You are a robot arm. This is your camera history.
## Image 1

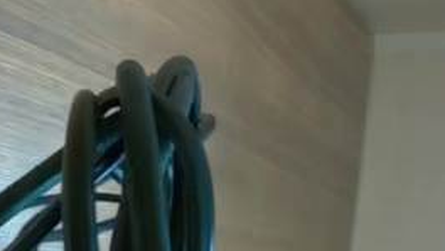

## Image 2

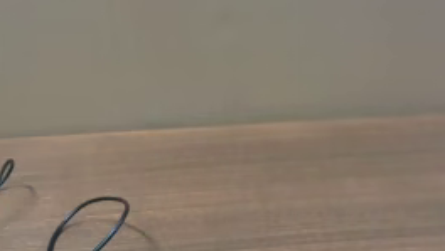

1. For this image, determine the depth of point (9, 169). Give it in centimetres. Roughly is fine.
54 cm
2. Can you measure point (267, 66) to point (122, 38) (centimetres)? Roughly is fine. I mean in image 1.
24 cm
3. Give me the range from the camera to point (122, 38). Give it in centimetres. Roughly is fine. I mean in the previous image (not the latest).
41 cm
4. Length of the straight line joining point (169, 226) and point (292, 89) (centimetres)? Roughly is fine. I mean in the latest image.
26 cm
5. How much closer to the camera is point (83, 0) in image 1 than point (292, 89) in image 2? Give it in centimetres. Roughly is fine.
27 cm
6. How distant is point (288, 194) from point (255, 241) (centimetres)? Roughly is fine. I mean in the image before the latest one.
10 cm
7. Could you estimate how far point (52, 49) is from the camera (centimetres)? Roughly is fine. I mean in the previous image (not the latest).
35 cm
